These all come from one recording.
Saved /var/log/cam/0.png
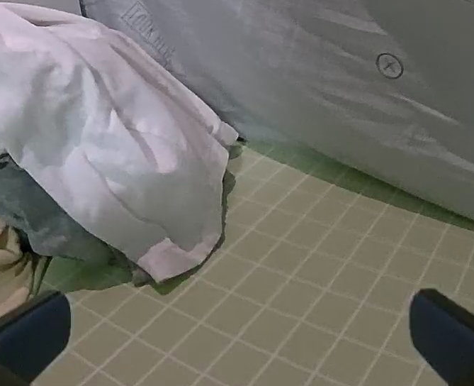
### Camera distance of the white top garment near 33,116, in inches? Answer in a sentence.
From the lens, the white top garment near 33,116 is about 17.9 inches away.

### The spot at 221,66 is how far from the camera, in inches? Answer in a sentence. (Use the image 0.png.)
The spot at 221,66 is at a depth of 26.9 inches.

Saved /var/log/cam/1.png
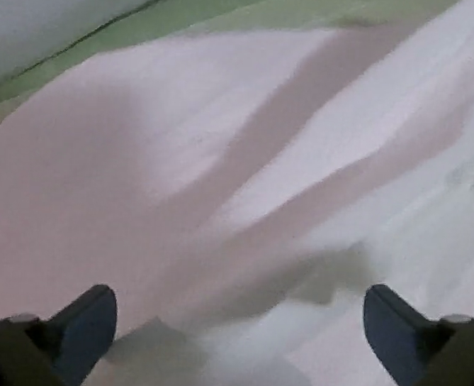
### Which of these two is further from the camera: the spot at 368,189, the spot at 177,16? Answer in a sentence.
Between the spot at 368,189 and the spot at 177,16, the greater distance from the camera belongs to the spot at 177,16.

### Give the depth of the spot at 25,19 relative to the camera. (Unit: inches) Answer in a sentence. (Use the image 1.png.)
The distance from the camera to the spot at 25,19 is 13.1 inches.

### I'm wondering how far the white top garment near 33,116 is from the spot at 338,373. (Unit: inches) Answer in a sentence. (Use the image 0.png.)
A straight line from the spot at 338,373 to the white top garment near 33,116 would be 13.7 inches long.

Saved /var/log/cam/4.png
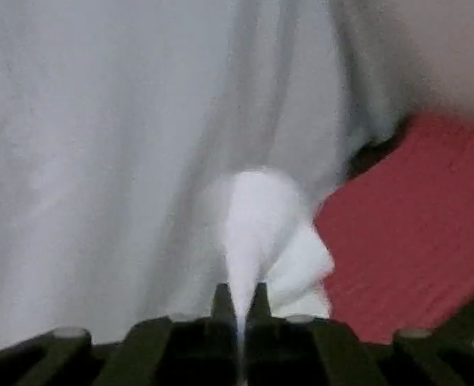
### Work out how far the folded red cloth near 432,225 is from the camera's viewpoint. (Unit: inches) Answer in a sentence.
The range from the camera to the folded red cloth near 432,225 is 17.7 inches.

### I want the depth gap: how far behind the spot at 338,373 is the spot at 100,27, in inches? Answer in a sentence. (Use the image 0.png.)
The spot at 100,27 is farther from the camera than the spot at 338,373 by 6.6 inches.

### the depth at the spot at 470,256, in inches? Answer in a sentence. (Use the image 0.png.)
The spot at 470,256 lies at roughly 20.1 inches from the camera.

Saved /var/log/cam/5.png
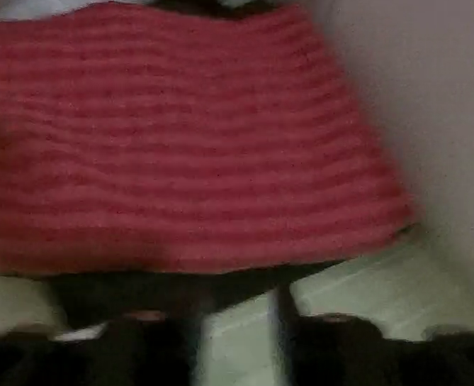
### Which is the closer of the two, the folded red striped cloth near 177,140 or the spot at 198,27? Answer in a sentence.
From the camera's viewpoint, the closer of the folded red striped cloth near 177,140 and the spot at 198,27 is the folded red striped cloth near 177,140.

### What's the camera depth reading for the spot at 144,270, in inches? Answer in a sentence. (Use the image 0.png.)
From the lens, the spot at 144,270 is about 19.9 inches away.

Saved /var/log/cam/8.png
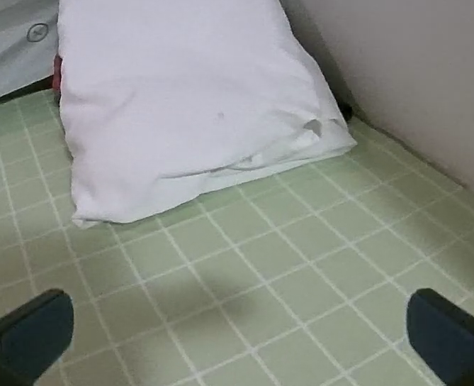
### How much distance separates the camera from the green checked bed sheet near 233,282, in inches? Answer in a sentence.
The green checked bed sheet near 233,282 appears at a camera distance of 15.8 inches.

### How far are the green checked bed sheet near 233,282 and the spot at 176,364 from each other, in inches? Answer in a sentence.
The estimated distance from the spot at 176,364 to the green checked bed sheet near 233,282 is 3.4 inches.

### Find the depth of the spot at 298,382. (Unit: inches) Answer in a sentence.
The distance from the camera to the spot at 298,382 is 12.7 inches.

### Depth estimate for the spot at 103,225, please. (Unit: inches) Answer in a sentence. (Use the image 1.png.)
The spot at 103,225 lies at roughly 10.6 inches from the camera.

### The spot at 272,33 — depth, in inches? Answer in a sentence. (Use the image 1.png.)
From the lens, the spot at 272,33 is about 14.1 inches away.

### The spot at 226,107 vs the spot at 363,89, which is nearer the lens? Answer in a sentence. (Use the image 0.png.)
In the depth comparison of the spot at 226,107 and the spot at 363,89, the closer one is the spot at 363,89.

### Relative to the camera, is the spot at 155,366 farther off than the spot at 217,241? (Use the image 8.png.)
no

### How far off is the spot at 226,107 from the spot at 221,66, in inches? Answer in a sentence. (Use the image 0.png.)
The Euclidean distance from the spot at 221,66 to the spot at 226,107 measures 2.8 inches.

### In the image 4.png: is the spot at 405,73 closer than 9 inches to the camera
no

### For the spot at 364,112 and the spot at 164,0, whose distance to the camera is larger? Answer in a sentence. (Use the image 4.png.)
Comparing the spot at 364,112 with the spot at 164,0, the object at greater depth is the spot at 364,112.

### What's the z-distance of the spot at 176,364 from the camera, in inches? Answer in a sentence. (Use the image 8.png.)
The distance from the camera to the spot at 176,364 is 13.3 inches.

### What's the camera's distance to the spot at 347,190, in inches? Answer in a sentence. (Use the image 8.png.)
The camera is separated from the spot at 347,190 by 19.3 inches.

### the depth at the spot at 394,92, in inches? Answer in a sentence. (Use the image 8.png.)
The distance from the camera to the spot at 394,92 is 20.9 inches.

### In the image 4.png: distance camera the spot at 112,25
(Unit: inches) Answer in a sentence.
The spot at 112,25 appears at a camera distance of 16.5 inches.

